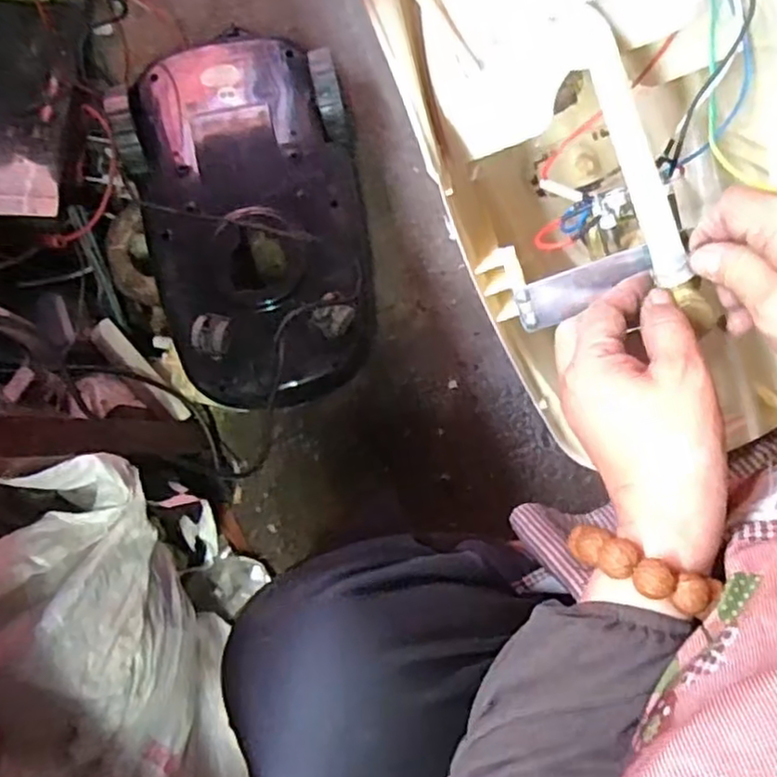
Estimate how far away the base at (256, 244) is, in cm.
73.9
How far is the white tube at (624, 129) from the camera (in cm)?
37.2
